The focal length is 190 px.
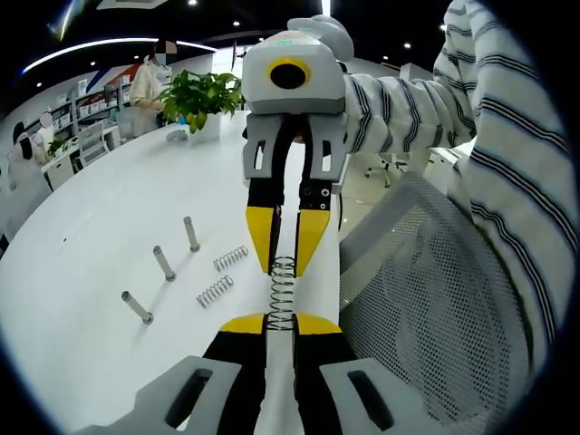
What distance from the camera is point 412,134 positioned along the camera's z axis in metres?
0.197

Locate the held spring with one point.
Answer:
(283,290)

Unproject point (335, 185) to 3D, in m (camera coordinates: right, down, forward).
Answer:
(0.036, -0.029, 0.132)

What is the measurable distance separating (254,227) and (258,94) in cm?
10.0

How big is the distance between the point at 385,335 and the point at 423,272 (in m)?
0.087

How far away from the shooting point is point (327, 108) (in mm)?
128

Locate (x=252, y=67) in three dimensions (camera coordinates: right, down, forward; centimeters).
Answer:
(-2.2, -10.5, 9.4)

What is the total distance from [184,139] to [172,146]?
0.105 meters

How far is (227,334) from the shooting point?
75mm

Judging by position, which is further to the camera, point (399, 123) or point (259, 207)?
point (399, 123)

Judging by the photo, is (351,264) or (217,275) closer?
(217,275)

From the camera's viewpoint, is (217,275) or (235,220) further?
(235,220)

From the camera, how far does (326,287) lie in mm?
249

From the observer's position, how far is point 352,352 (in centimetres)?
6.2

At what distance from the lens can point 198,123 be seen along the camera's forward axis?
0.606 meters

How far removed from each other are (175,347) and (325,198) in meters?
0.219

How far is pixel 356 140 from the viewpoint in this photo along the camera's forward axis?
206 mm

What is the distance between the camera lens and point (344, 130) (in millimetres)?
135
